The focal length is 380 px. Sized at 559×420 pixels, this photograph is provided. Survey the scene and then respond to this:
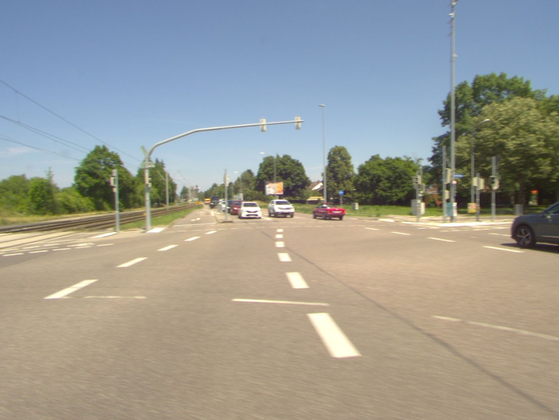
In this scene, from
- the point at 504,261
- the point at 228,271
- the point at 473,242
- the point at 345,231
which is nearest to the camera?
the point at 228,271

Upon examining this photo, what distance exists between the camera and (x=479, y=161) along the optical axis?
42.8 meters

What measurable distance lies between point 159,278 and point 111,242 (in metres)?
8.64

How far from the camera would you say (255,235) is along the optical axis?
1648 cm

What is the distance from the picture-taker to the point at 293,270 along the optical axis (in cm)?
818

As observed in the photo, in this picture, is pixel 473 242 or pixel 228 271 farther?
pixel 473 242

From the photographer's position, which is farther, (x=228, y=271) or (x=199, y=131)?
(x=199, y=131)

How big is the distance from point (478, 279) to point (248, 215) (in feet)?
83.6

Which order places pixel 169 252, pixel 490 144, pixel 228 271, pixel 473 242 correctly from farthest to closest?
pixel 490 144, pixel 473 242, pixel 169 252, pixel 228 271

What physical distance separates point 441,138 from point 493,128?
2521 centimetres

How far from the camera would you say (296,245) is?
12533mm

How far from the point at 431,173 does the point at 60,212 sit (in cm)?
5724

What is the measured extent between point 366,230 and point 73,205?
47.7m

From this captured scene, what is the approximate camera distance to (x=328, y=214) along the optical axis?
1144 inches

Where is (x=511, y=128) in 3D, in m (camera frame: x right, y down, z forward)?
(23.16, -7.85, 36.51)

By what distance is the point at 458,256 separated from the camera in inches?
395

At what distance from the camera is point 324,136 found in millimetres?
43685

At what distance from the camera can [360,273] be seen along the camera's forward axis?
768 centimetres

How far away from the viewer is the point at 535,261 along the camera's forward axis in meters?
9.09

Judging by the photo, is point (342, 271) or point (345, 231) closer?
point (342, 271)

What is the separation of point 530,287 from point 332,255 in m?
4.91

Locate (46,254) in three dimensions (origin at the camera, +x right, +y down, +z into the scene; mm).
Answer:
(-7378, 1344, 12341)

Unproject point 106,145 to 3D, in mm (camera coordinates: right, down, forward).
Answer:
(-31096, -11102, 69368)
